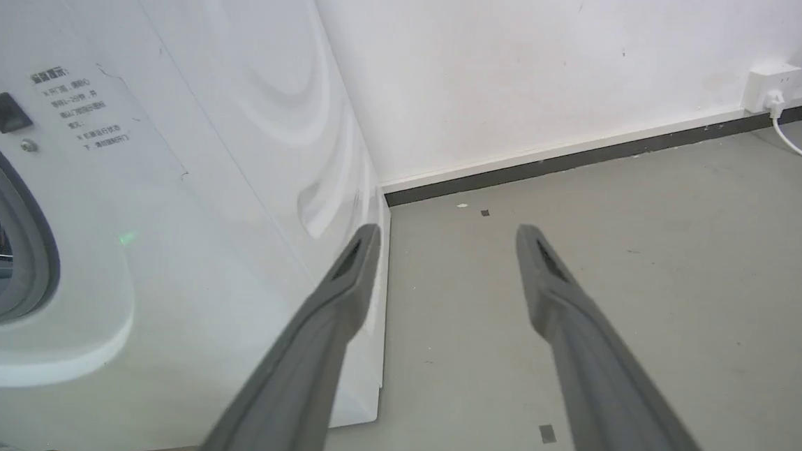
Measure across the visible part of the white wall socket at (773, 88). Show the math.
Real span ≈ 9.6 cm
Edge pixels: (747, 81), (791, 94)
Span in the image = sqrt((791 - 747)^2 + (94 - 81)^2) = 46 px
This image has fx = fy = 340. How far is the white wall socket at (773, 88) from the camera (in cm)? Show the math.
Distance from the camera = focal length * real span / span in the image = 340 * 9.6 / 46 = 71.0 cm
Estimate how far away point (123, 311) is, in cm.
30.9
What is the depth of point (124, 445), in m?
0.463
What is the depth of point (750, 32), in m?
0.684
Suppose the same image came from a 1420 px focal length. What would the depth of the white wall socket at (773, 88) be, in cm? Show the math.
Distance from the camera = focal length * real span / span in the image = 1420 * 9.6 / 46 = 296.3 cm
